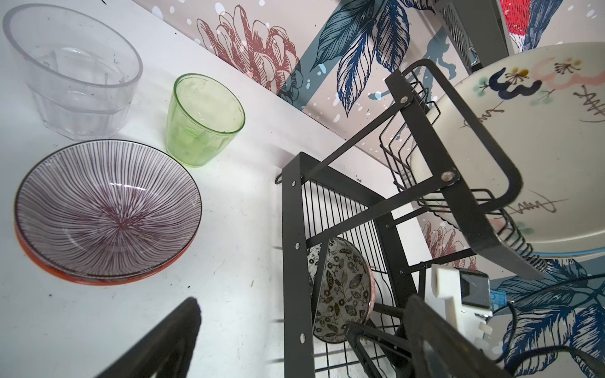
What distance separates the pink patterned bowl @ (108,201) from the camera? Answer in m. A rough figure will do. Its depth is about 0.20 metres.
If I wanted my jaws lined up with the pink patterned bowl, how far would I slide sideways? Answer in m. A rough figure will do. Approximately 0.18 metres left.
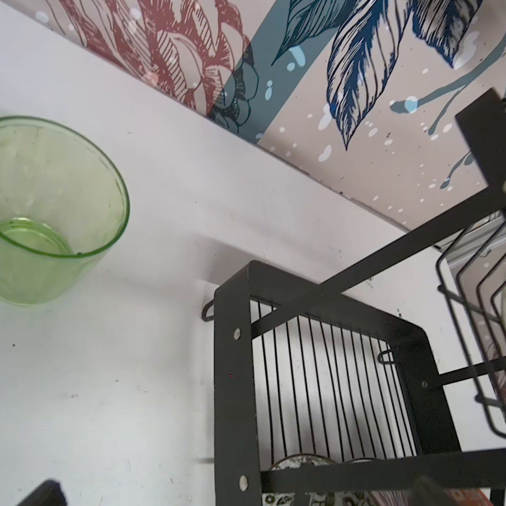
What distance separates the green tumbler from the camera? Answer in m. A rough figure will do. Its depth is about 0.24 metres.
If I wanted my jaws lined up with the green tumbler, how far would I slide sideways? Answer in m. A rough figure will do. Approximately 0.13 metres left.
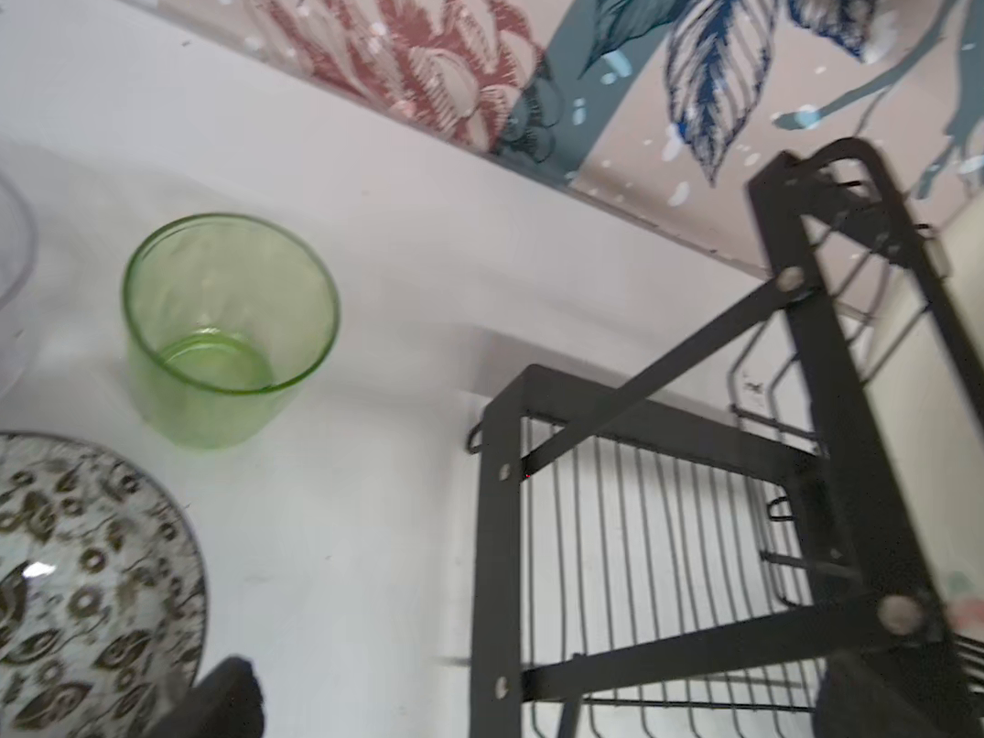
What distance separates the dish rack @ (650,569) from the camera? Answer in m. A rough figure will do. Its depth is about 0.40 metres.
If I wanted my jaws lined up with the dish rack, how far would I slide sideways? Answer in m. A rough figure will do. Approximately 0.08 metres right.
